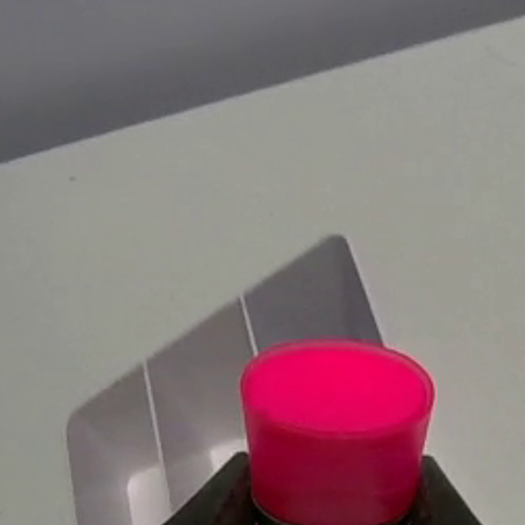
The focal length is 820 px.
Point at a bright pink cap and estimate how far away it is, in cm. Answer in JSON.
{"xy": [335, 408], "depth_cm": 11.6}
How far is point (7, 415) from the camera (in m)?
0.46
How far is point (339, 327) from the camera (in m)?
0.37
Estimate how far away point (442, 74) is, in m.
0.54
